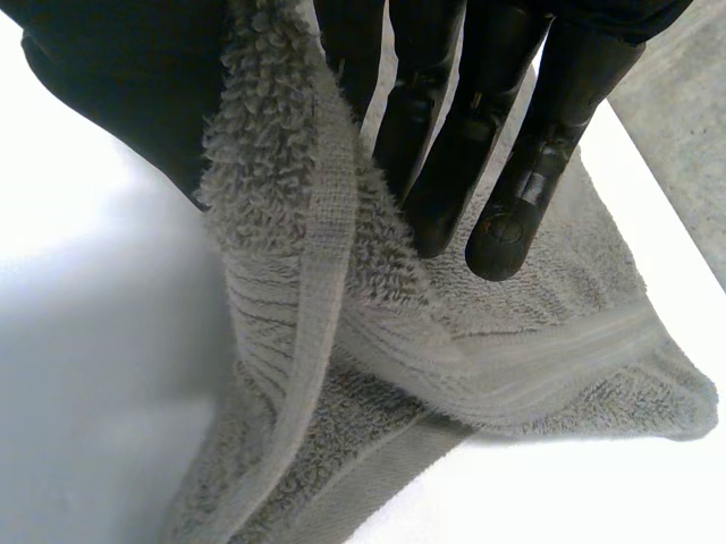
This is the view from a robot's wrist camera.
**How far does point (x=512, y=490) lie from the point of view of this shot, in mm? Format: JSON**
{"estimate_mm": 185}

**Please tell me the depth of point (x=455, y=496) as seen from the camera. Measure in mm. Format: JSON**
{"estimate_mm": 166}

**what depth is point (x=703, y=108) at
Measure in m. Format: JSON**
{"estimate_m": 0.515}

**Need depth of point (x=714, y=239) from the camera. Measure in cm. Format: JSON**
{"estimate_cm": 52.4}

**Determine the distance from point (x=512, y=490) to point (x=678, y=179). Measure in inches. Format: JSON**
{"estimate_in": 20.6}

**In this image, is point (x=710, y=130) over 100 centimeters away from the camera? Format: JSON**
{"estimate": false}

